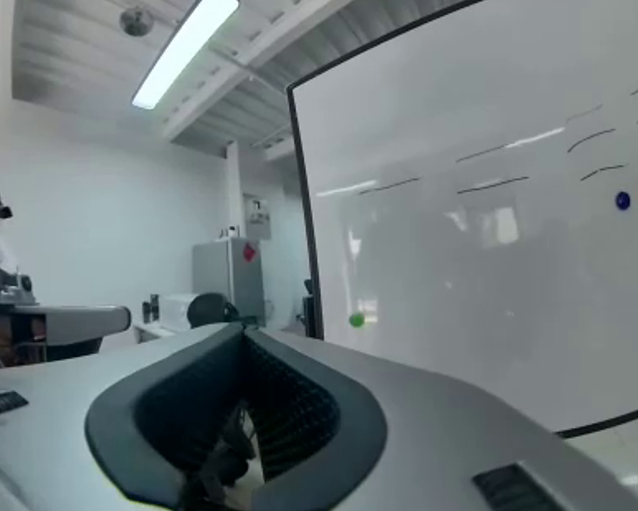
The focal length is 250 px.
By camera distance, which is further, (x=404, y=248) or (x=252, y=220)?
(x=252, y=220)

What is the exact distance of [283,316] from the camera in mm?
3654

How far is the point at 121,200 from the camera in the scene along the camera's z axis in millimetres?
1961

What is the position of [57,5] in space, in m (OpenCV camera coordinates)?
(-1.694, -1.646, 0.520)

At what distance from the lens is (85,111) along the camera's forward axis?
1.504 metres

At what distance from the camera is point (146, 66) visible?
143.2 centimetres

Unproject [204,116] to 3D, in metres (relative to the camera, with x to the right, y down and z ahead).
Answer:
(-1.323, -1.643, 2.444)

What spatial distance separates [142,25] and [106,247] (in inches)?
77.59

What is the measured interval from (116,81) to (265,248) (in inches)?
107.33

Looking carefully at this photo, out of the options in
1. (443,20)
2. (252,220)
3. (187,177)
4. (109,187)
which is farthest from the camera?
(252,220)

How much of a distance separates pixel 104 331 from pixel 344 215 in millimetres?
505

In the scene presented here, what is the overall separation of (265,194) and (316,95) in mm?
3077

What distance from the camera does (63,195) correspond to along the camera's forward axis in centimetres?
146.5

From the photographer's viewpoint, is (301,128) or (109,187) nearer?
(301,128)

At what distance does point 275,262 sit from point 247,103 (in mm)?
2180

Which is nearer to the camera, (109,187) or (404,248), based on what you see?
(404,248)

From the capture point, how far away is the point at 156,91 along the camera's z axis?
1.321 m

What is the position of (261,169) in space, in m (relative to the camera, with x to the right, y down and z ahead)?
(-0.826, -1.281, 3.532)

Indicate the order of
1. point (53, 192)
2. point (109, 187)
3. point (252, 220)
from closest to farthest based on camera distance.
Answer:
point (53, 192) < point (109, 187) < point (252, 220)

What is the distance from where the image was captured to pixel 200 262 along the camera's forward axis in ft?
8.405

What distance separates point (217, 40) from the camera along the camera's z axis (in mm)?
1439

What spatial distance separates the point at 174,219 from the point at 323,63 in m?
2.340

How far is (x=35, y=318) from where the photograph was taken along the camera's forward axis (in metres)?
0.135
